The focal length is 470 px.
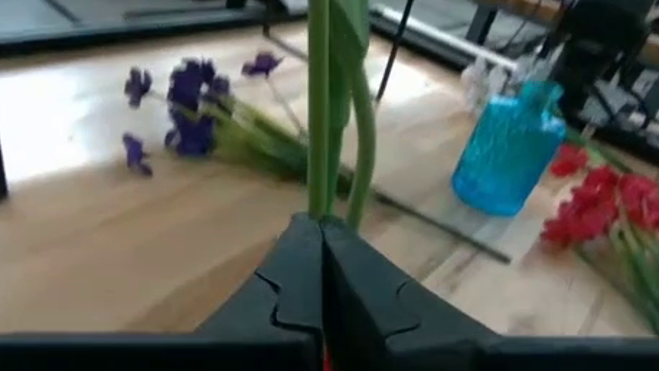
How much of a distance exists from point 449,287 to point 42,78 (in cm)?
38.7

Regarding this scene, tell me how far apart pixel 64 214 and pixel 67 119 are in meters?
0.118

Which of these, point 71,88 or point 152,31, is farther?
point 152,31

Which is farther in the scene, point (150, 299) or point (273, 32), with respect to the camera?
point (273, 32)

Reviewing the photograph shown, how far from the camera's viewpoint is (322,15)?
104 millimetres

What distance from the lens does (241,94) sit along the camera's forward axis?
47.1cm

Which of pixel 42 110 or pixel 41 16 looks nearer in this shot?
pixel 42 110

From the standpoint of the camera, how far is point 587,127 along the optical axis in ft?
1.993

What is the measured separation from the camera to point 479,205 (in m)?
0.412

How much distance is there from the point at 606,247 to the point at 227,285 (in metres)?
0.310

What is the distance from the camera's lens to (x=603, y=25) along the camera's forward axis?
57.8cm

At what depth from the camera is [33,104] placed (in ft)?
1.192

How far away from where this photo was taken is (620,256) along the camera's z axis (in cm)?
38.6

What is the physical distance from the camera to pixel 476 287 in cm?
33.1

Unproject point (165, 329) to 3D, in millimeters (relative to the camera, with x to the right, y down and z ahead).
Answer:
(-85, 74, 237)

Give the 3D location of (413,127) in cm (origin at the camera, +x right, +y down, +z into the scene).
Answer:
(8.8, -6.3, 51.3)

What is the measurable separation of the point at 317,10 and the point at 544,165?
0.342 m

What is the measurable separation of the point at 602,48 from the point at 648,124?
0.117 meters

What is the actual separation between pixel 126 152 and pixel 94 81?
0.144 meters

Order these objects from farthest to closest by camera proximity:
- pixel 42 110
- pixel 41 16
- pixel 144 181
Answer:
1. pixel 41 16
2. pixel 42 110
3. pixel 144 181

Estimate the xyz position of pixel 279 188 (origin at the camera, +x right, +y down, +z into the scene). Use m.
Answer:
(-0.040, 0.002, 0.360)

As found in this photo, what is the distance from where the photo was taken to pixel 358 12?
121mm

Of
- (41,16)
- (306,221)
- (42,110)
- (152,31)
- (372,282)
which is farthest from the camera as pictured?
(41,16)
